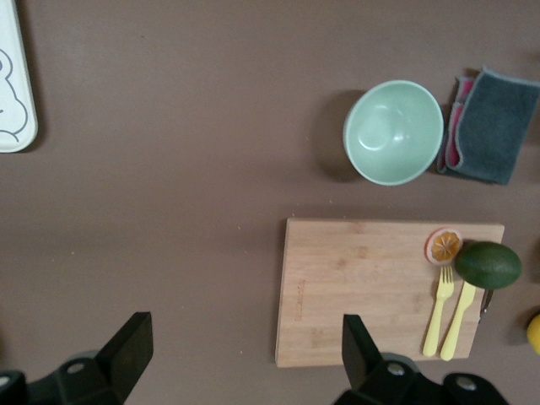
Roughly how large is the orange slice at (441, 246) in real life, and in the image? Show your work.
Real size ≈ 5.7 cm
Edge pixels: (431, 262), (453, 229)
Apparent size = √((453 − 431)² + (262 − 229)²) = 40 px
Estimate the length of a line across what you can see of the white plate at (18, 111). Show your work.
Real size ≈ 13.5 cm
Edge pixels: (18, 24), (18, 150)
Apparent size = 150 − 24 = 126 px
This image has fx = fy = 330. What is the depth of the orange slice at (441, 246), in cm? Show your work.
Distance from the camera = focal length × real size / apparent size = 330 × 5.7 / 40 = 47.0 cm
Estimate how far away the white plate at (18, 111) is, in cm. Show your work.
Distance from the camera = focal length × real size / apparent size = 330 × 13.5 / 126 = 35.4 cm
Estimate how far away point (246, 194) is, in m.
0.432
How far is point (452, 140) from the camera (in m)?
0.425
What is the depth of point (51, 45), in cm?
35.7
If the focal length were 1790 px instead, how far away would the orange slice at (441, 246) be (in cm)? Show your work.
Distance from the camera = focal length × real size / apparent size = 1790 × 5.7 / 40 = 255.1 cm
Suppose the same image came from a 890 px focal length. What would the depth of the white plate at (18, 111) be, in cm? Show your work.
Distance from the camera = focal length × real size / apparent size = 890 × 13.5 / 126 = 95.4 cm
